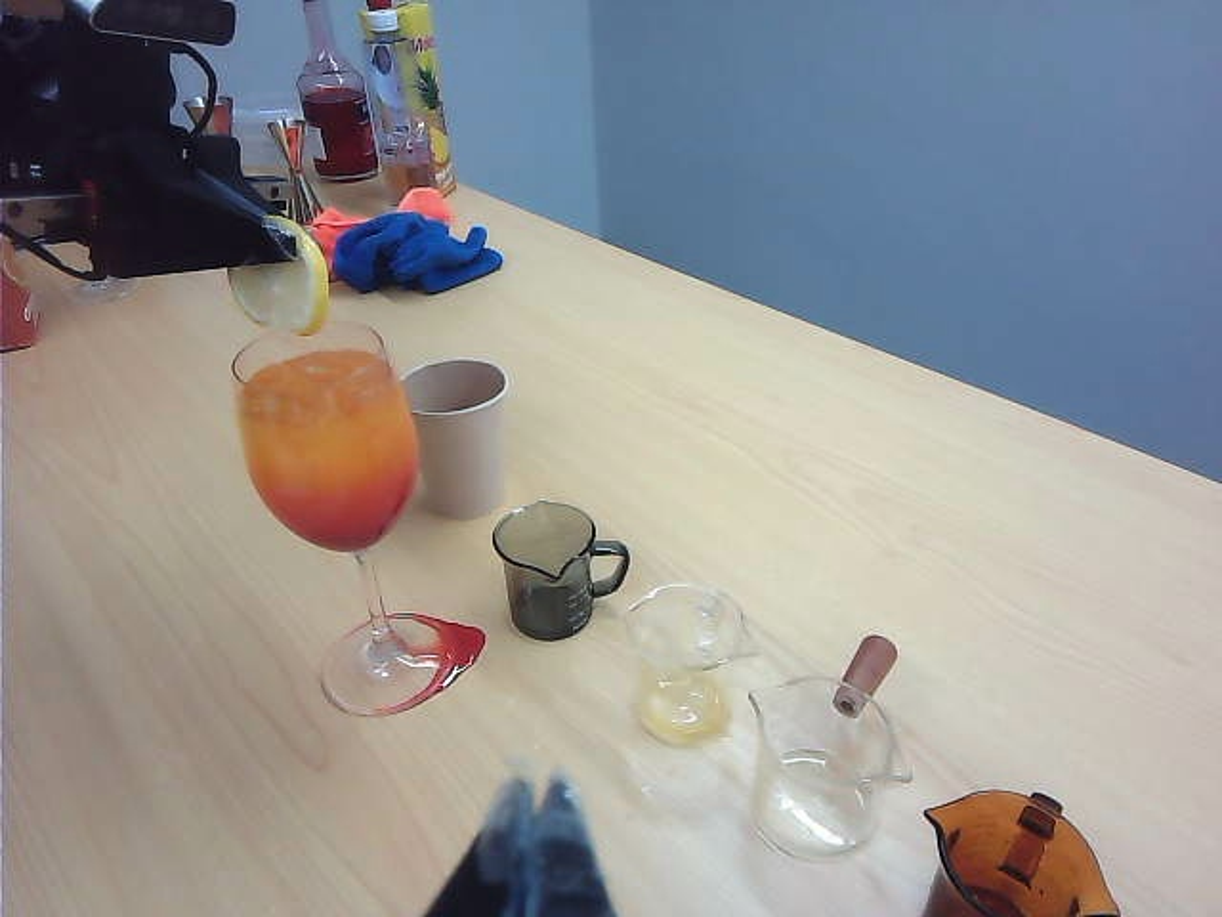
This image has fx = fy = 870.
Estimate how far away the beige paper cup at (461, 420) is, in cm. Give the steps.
Physical size ≈ 11.0 cm
Opposite edges: (452, 359), (475, 516)
Size in pixels = √((475 − 452)² + (516 − 359)²) = 159 px
Depth = focal length × physical size ÷ size in pixels = 870 × 11.0 ÷ 159 = 60.2 cm
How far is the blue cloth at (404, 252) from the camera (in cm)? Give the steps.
Physical size ≈ 17.2 cm
Opposite edges: (335, 250), (499, 255)
Size in pixels = √((499 − 335)² + (255 − 250)²) = 164 px
Depth = focal length × physical size ÷ size in pixels = 870 × 17.2 ÷ 164 = 91.2 cm
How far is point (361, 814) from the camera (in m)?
0.423
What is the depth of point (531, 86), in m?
2.134
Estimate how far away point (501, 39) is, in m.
2.030
